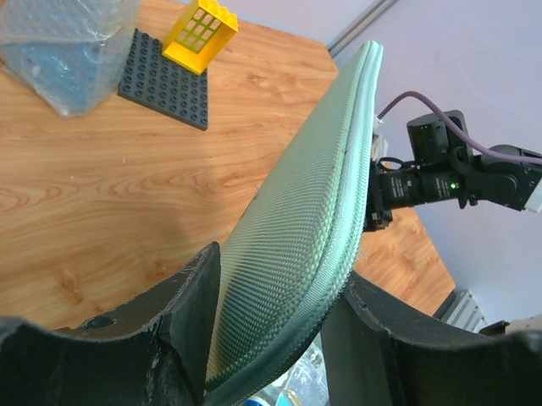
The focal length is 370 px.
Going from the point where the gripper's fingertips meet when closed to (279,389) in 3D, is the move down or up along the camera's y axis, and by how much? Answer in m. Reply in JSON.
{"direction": "down", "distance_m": 0.179}

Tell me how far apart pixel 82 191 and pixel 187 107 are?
0.668 feet

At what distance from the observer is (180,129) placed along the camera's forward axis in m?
0.505

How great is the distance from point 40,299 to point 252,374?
27.9 cm

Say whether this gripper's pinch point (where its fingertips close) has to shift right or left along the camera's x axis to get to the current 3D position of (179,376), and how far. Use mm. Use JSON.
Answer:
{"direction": "left", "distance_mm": 18}

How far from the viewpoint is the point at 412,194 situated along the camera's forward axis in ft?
1.675

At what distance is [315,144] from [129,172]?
0.321 meters

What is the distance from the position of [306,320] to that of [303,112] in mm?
678

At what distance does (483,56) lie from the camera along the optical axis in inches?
31.46

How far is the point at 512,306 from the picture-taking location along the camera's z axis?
0.846 meters

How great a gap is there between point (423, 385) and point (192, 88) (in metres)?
0.547

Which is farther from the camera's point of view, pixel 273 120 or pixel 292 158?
pixel 273 120

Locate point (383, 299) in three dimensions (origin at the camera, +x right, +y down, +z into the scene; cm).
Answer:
(2.7, 2.4, 8.9)

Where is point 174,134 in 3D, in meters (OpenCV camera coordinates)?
(-0.130, -0.092, 0.495)

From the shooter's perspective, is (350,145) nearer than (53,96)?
Yes

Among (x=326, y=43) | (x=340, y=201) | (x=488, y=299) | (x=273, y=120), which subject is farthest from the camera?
(x=326, y=43)

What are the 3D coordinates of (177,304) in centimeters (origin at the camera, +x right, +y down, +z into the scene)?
(-2.1, 2.3, 8.3)

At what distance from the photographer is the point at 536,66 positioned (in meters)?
0.743

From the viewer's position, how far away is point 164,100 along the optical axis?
1.634 ft

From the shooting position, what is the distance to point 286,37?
84.4cm

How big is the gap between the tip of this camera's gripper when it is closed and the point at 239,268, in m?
0.017

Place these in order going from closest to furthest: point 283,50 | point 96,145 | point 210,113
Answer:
1. point 96,145
2. point 210,113
3. point 283,50

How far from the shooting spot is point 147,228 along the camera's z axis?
40.8cm

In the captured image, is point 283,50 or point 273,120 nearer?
point 273,120

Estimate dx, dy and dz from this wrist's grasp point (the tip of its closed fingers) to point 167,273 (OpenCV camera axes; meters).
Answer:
(-0.112, 0.059, 0.251)

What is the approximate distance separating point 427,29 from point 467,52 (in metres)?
0.110

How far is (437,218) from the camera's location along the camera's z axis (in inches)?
36.12
